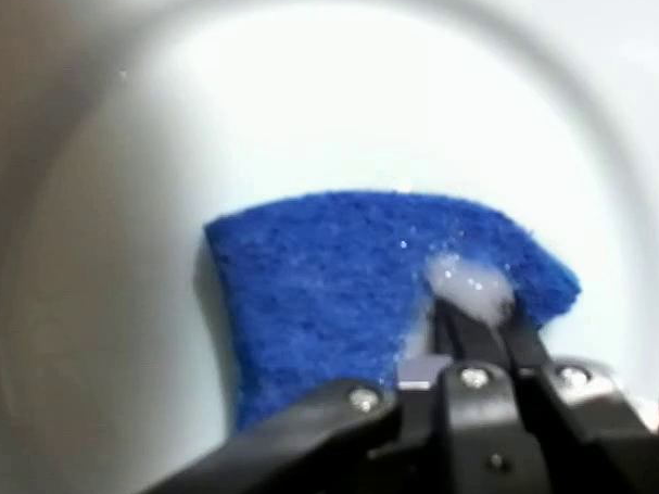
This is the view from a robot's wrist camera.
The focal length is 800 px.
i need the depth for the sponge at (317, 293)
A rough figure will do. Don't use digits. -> One hundred sixty-five millimetres
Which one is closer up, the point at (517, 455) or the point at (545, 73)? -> The point at (517, 455)
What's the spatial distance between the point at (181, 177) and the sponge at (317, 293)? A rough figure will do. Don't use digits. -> Thirty-nine millimetres
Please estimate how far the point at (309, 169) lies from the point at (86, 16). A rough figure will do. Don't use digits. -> Fifty-six millimetres
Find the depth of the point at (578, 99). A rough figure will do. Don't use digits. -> One hundred seventy-seven millimetres
